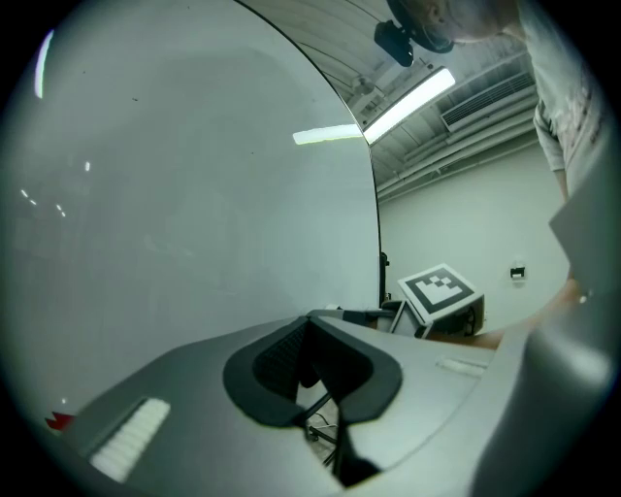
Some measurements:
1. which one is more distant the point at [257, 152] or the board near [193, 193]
the point at [257, 152]
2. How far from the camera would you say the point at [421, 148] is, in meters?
1.302m
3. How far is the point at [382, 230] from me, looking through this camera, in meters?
2.169m
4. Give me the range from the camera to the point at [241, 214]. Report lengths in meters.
0.116m
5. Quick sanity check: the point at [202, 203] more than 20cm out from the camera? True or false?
false
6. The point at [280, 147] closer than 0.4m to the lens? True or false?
true
